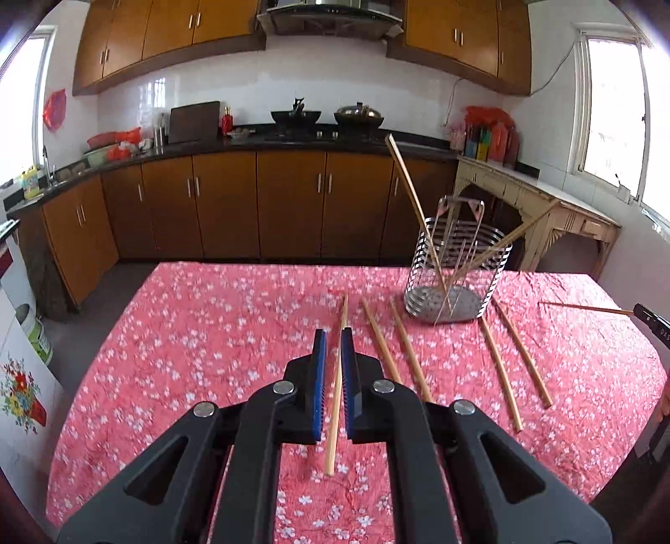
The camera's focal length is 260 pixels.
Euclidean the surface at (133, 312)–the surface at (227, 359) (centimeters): 19
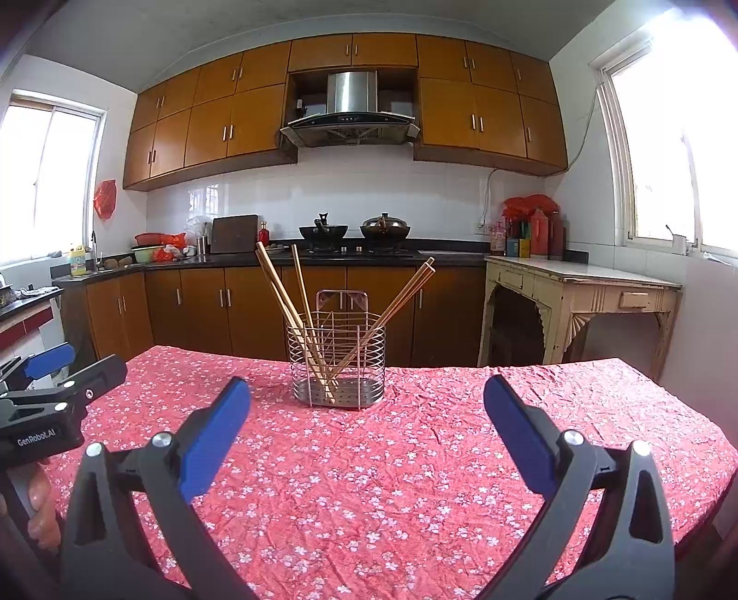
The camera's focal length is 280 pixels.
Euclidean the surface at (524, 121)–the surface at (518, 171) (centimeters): 47
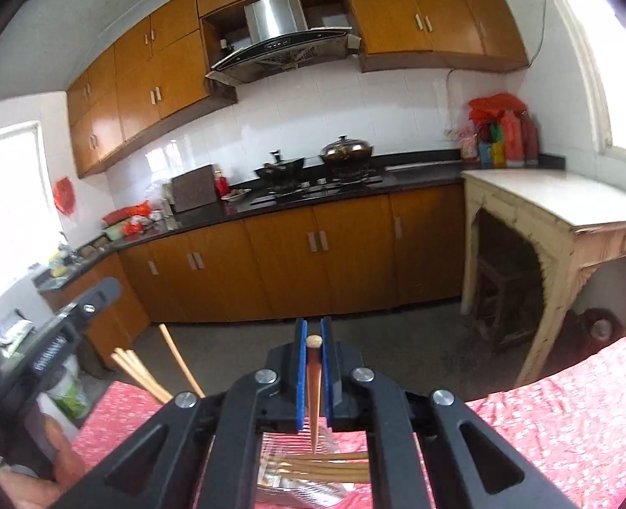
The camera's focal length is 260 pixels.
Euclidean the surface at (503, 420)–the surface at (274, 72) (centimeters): 192
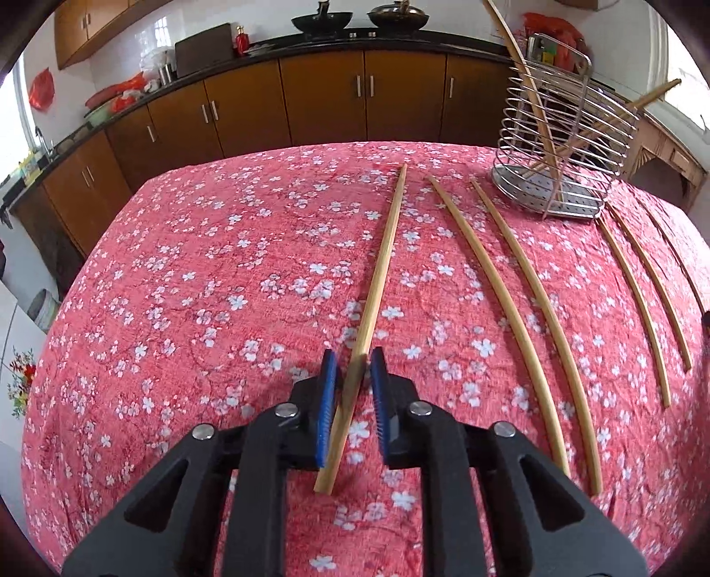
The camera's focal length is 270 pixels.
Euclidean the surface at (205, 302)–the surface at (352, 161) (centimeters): 20
